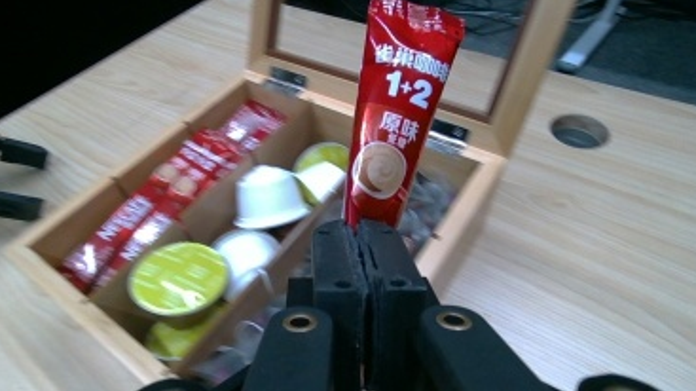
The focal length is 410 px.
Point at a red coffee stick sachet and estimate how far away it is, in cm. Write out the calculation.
Pixel: (395, 114)
Edge pixels: (355, 109), (432, 119)
Span in pixels = sqrt((432 - 355)^2 + (119 - 109)^2) = 78 px
Physical span: about 1.8 cm
Distance from the camera = focal length * physical span / span in pixels = 410 * 1.8 / 78 = 9.5 cm
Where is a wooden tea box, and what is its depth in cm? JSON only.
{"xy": [471, 219], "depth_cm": 24.5}
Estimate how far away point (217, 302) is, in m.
0.229
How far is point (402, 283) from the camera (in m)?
0.079
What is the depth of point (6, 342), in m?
0.297
